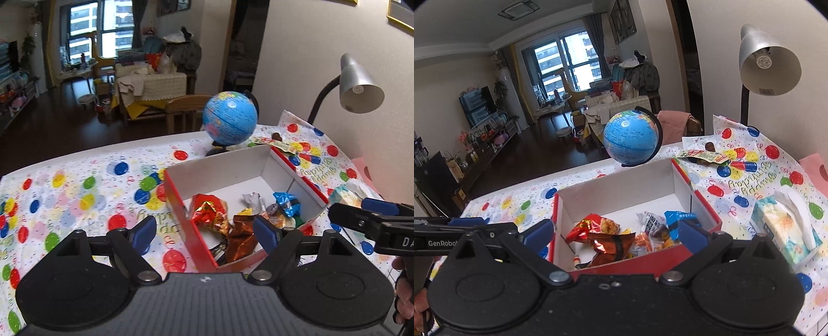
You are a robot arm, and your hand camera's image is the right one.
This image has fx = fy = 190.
<question>What's the z-distance of the spot at pixel [527, 114] from the camera (metres)?</question>
<answer>4.42</answer>
<question>With the spot at pixel [610, 244] as zero, what's the depth of the spot at pixel [483, 50] (metres)?</question>
<answer>2.54</answer>
<question>From this vantage point, how far off is the spot at pixel [601, 103] (metres)?</question>
<answer>2.23</answer>
<question>How much larger is the depth of the spot at pixel [506, 31] than that of the spot at pixel [638, 252] (metres)?</question>
<answer>2.56</answer>
